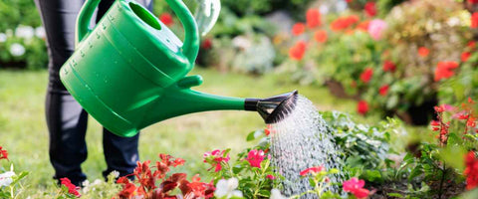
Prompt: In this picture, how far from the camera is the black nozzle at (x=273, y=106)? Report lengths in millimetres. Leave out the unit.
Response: 1382

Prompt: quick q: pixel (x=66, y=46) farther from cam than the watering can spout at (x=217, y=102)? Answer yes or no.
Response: yes

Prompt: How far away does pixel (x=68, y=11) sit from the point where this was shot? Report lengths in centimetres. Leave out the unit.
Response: 162.3

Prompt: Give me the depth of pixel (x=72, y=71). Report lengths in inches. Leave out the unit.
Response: 55.9

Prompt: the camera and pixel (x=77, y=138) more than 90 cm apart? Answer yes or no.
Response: yes

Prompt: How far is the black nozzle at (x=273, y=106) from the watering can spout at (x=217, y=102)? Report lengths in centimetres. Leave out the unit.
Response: 11.9

